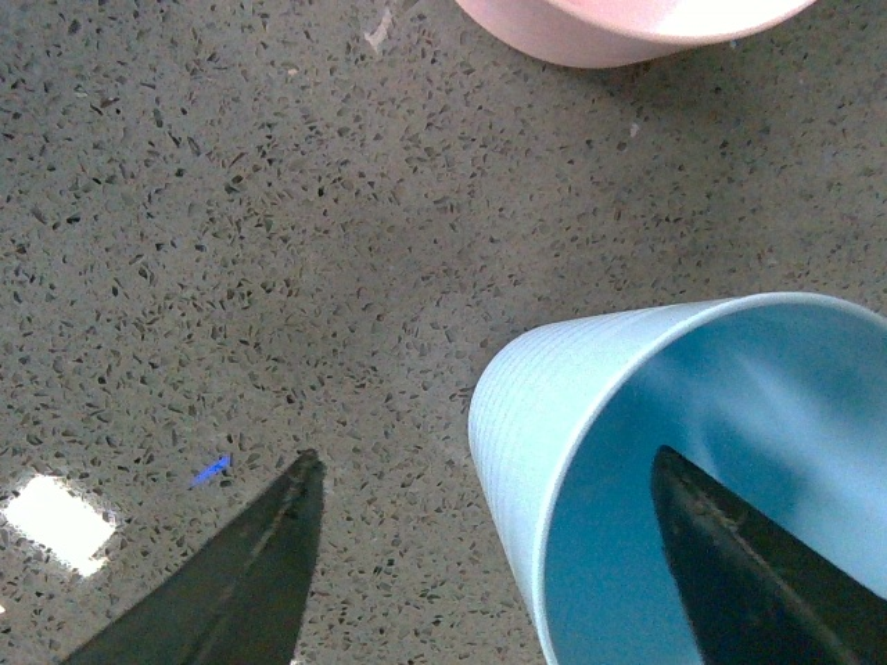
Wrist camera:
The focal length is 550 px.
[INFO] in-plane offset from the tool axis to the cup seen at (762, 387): 2.4 inches to the right, then 0.1 inches up.
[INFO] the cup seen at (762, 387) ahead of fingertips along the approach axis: 0.9 inches.
